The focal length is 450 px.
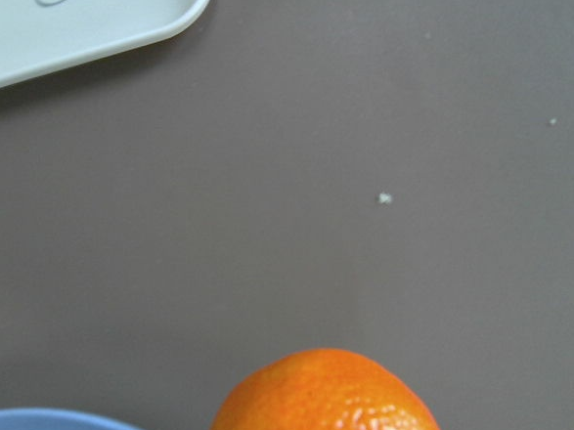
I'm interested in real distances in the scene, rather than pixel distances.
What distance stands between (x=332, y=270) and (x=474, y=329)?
68 mm

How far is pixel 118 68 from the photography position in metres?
0.214

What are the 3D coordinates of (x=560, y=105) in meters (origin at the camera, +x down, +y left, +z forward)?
(-0.050, -0.125, 0.207)

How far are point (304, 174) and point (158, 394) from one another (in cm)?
12.1

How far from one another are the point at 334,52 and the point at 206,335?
0.473 feet

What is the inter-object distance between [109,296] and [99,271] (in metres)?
0.013

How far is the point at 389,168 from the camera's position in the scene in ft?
0.680

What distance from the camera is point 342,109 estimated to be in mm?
209

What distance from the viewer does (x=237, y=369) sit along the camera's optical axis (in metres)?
0.207

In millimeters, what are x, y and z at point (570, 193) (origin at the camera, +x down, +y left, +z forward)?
(-10, -128, 205)

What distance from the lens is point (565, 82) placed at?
20.7cm

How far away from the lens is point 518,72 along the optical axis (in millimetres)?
208

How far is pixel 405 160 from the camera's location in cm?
20.7

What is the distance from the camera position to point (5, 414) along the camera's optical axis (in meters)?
0.172

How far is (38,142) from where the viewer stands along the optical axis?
214 mm

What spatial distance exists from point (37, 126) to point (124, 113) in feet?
0.141

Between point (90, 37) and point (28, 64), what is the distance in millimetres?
32

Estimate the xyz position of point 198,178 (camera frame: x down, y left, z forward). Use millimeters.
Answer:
(-17, 41, 211)
